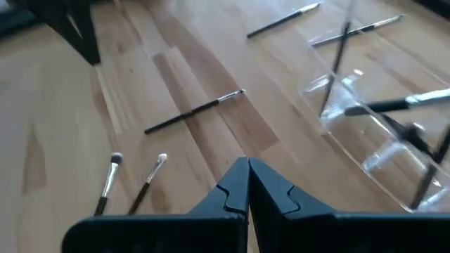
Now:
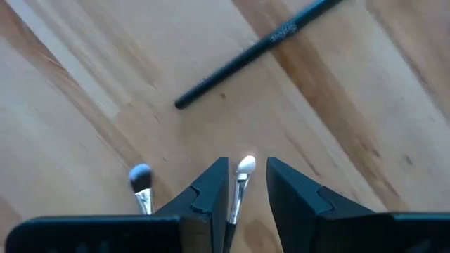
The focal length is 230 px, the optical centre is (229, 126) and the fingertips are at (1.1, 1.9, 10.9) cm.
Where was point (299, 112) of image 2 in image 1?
[191, 144]
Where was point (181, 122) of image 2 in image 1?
[144, 139]
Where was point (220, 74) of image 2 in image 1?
[164, 123]
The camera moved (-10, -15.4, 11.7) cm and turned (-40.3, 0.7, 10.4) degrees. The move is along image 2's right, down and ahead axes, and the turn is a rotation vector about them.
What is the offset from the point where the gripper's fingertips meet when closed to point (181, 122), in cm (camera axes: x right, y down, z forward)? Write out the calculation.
Match in image 1: (144, 139)
Lens distortion: small
Without the rotation = (144, 139) rotated by (40.3, -0.7, -10.4) degrees = (109, -25)
Disparity in y = -25 − 122 = -147 px
Pixels from centre = -25 − 126 = -151 px
Depth = (focal length × move down − pixels from centre × move ahead) ÷ disparity = (230 × (-15.4) − (-151) × 11.7) ÷ (-147) = (-3542 − (-1766.7)) ÷ (-147) = -1775.3 ÷ (-147) = 12.1 cm
Right of the camera = (x − centre x) × depth ÷ focal length = (181 − 229) × 12.1 ÷ 230 = -2.5 cm
Down from the camera = (y − centre y) × depth ÷ focal length = (122 − 126) × 12.1 ÷ 230 = -0.2 cm
From the fingertips = (right, down, depth) − fingertips = (-2.5, -0.2, 12.1) − (1.1, 1.9, 10.9) = (-3.6, -2.1, 1.2) cm
Between the fingers? no
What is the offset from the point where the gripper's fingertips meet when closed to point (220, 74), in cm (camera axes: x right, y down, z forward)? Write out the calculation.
Match in image 1: (164, 123)
Lens distortion: small
Without the rotation = (164, 123) rotated by (40.3, -0.7, -10.4) degrees = (124, -55)
Disparity in y = -55 − 74 = -129 px
Pixels from centre = -55 − 126 = -181 px
Depth = (focal length × move down − pixels from centre × move ahead) ÷ disparity = (230 × (-15.4) − (-181) × 11.7) ÷ (-129) = (-3542 − (-2117.7)) ÷ (-129) = -1424.3 ÷ (-129) = 11.0 cm
Right of the camera = (x − centre x) × depth ÷ focal length = (220 − 229) × 11.0 ÷ 230 = -0.4 cm
Down from the camera = (y − centre y) × depth ÷ focal length = (74 − 126) × 11.0 ÷ 230 = -2.5 cm
From the fingertips = (right, down, depth) − fingertips = (-0.4, -2.5, 11.0) − (1.1, 1.9, 10.9) = (-1.5, -4.4, 0.1) cm
Between the fingers? no
